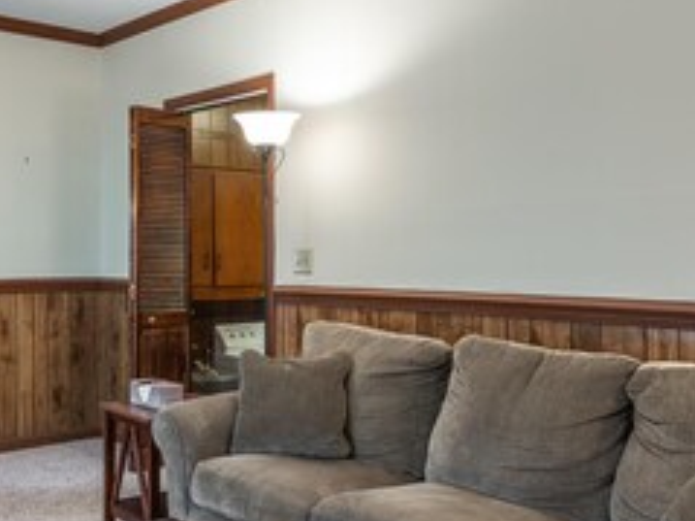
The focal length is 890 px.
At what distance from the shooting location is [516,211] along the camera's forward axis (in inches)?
135

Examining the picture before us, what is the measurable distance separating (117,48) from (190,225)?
48.0 inches

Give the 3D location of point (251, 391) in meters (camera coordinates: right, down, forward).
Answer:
(-0.37, 0.48, 3.29)

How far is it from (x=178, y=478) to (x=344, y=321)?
1131mm

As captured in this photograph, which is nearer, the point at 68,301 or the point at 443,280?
the point at 443,280

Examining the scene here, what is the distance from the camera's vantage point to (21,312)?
511 cm

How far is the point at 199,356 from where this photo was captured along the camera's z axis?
5.97m

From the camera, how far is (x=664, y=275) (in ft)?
10.0

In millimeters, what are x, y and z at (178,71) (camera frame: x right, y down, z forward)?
(-961, -1062, 4891)

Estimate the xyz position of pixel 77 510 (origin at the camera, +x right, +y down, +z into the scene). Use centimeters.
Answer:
(-124, 113, 392)

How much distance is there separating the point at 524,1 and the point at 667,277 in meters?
1.12

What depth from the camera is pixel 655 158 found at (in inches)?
121

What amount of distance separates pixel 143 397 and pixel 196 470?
761 mm

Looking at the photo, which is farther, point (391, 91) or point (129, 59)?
point (129, 59)

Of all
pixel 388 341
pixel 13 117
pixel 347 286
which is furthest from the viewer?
pixel 13 117

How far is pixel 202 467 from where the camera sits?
3125 millimetres

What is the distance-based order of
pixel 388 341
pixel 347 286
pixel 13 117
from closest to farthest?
pixel 388 341 → pixel 347 286 → pixel 13 117

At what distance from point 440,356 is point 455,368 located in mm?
146

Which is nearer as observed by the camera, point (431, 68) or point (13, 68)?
point (431, 68)

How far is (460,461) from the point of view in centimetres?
288

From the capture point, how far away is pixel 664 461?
8.20ft

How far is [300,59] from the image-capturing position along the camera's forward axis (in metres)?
4.24

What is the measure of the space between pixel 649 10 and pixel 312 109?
158 cm
